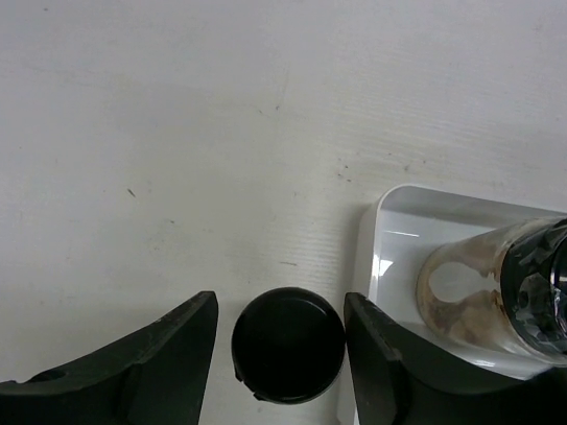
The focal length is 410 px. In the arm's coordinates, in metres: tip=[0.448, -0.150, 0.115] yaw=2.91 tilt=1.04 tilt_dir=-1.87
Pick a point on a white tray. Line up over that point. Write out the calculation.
White tray: at (411, 219)
Spot straight below the gripper: (279, 301)
Offset right in the picture ≈ 0.090 m
Offset up in the picture ≈ 0.056 m
Picture right, in the arm's axes = (cos(yaw), sin(yaw)) = (cos(2.91), sin(2.91)) = (-0.973, 0.230)
Picture up, in the arm's axes = (-sin(yaw), cos(yaw)) = (-0.230, -0.973)
Move = offset right × picture right + offset up × picture up = 0.090 × (-0.973, 0.230) + 0.056 × (-0.230, -0.973) = (-0.100, -0.034) m
New position = tip + move = (0.448, -0.150) + (-0.100, -0.034) = (0.348, -0.184) m
Distance to move = √((-0.100)² + (-0.034)²) = 0.106 m
Lined up already (within 0.02 m)? 0.106 ≥ 0.02, so no
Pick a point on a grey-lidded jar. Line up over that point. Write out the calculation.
Grey-lidded jar: at (540, 289)
Spot straight below the gripper: (279, 301)
Offset right in the picture ≈ 0.094 m
Offset up in the picture ≈ 0.005 m
Picture right, in the arm's axes = (cos(yaw), sin(yaw)) = (cos(2.91), sin(2.91)) = (-0.973, 0.230)
Picture up, in the arm's axes = (-sin(yaw), cos(yaw)) = (-0.230, -0.973)
Move = offset right × picture right + offset up × picture up = 0.094 × (-0.973, 0.230) + 0.005 × (-0.230, -0.973) = (-0.093, 0.017) m
New position = tip + move = (0.448, -0.150) + (-0.093, 0.017) = (0.355, -0.133) m
Distance to move = √((-0.093)² + 0.017²) = 0.095 m
Lined up already (within 0.02 m)? 0.095 ≥ 0.02, so no
